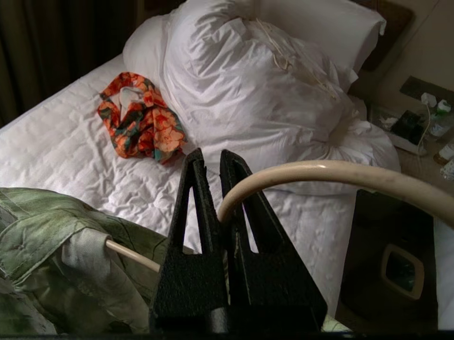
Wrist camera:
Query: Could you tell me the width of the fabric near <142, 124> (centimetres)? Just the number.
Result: 22.8
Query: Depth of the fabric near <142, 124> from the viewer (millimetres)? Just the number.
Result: 1004
